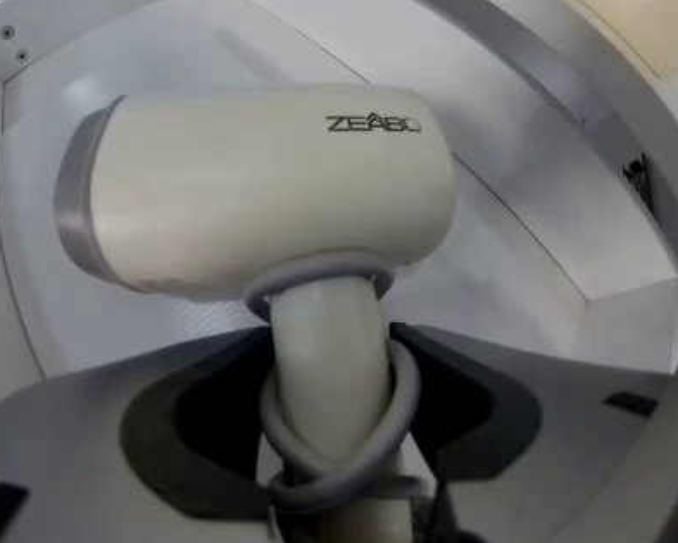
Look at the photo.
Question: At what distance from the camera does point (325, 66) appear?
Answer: About 6.4 inches

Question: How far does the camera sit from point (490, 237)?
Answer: About 6.5 inches

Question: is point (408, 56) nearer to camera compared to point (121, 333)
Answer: No

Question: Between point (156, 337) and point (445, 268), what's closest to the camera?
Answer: Point (156, 337)

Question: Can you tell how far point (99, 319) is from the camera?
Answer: About 4.0 inches

